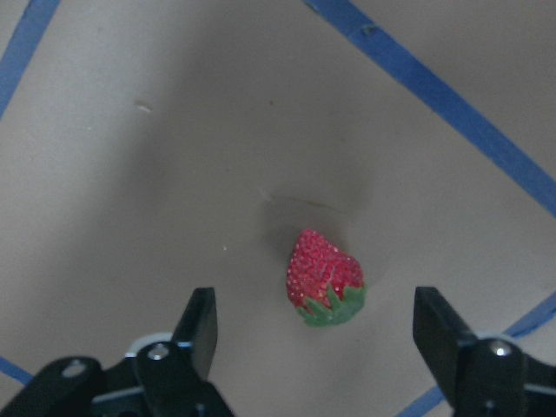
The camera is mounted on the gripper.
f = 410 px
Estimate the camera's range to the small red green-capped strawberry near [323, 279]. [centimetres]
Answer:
roughly 16 cm
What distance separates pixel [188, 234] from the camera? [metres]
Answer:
roughly 0.18 m
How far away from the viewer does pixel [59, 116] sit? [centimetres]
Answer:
roughly 16 cm
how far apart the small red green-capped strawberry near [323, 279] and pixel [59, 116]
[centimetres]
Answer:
roughly 12 cm
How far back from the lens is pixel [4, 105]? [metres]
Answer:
roughly 0.16 m
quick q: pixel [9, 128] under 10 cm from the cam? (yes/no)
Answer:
no
